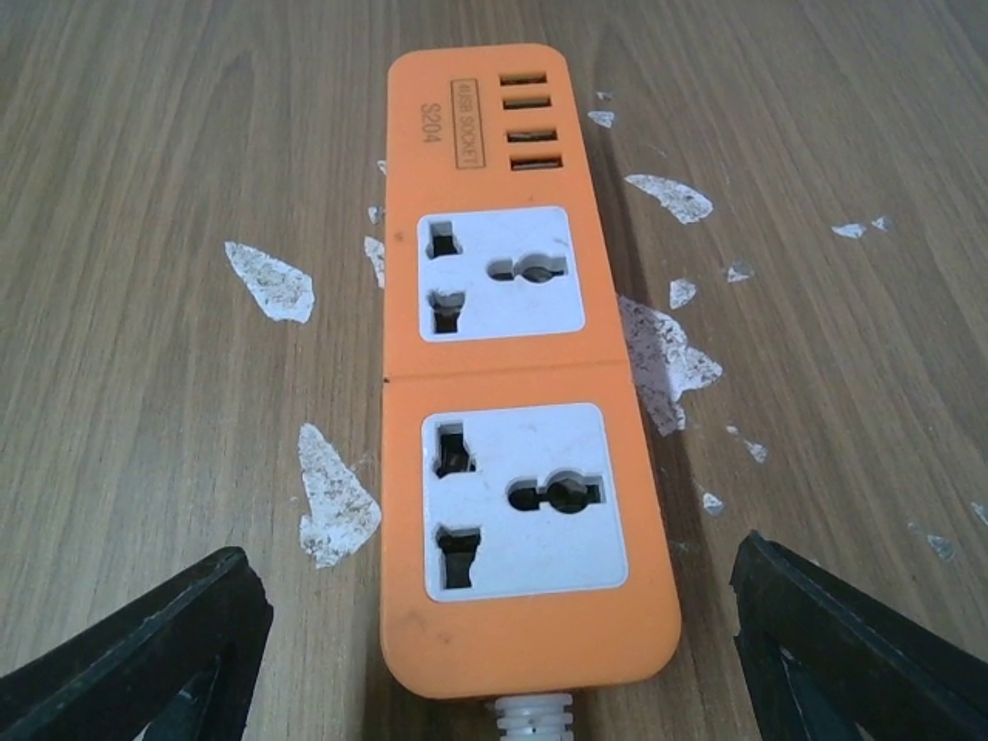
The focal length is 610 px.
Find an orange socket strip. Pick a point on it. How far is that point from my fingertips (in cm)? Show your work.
Where the fingertips would meet: at (499, 580), depth ≈ 9.6 cm
Orange socket strip: at (527, 571), depth ≈ 10.1 cm
Ahead = object depth - fingertip depth = 10.1 - 9.6 = 0.5 cm
Right of the fingertips ≈ 0.5 cm
Down from the fingertips ≈ 0.0 cm
Total distance = √(ahead² + right² + down²) = √(0.5² + 0.5² + 0.0²) = 0.7 cm
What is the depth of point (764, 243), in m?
0.174
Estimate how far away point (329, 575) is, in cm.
12.9
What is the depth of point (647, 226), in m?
0.177
